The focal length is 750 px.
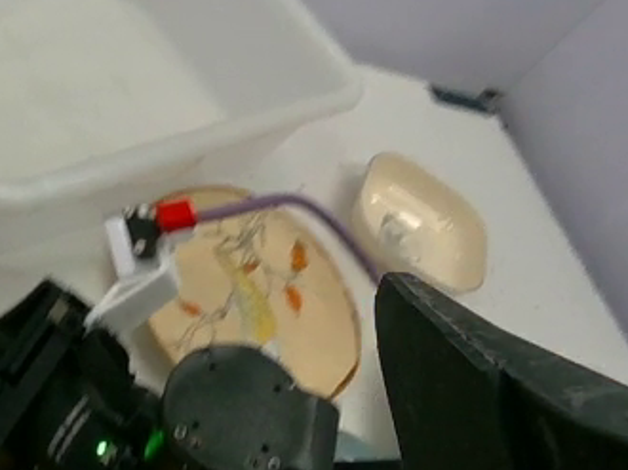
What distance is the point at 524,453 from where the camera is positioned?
0.283ft

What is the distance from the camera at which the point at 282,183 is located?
2.304ft

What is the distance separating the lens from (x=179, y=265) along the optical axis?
1.851 feet

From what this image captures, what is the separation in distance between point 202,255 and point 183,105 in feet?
0.556

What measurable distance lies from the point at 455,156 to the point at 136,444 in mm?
658

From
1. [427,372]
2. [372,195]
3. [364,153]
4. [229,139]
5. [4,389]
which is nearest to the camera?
[427,372]

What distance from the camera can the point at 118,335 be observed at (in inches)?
14.74

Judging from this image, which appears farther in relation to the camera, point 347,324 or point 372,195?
point 372,195

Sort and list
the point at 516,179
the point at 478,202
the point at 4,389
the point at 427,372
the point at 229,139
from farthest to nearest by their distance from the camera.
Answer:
1. the point at 516,179
2. the point at 478,202
3. the point at 229,139
4. the point at 4,389
5. the point at 427,372

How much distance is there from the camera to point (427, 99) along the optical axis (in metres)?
0.961

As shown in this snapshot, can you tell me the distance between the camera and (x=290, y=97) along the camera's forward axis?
66.0 centimetres

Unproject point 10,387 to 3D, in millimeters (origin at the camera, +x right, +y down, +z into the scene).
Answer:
(-137, 69, 324)

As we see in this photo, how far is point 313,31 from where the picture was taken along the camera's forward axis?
64.4cm

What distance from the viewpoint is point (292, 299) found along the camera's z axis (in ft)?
2.003

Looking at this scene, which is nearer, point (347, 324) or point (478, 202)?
point (347, 324)

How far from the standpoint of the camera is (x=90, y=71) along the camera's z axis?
24.96 inches

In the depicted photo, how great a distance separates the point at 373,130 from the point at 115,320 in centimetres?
53.4

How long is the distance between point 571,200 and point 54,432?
82.8cm

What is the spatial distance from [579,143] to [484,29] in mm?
191

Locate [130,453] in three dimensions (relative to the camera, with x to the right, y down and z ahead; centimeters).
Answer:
(-8.1, 9.7, 32.7)

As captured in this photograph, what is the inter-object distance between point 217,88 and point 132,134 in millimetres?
115

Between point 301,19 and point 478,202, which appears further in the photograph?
point 478,202

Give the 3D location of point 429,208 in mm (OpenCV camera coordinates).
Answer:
(114, -28, 782)
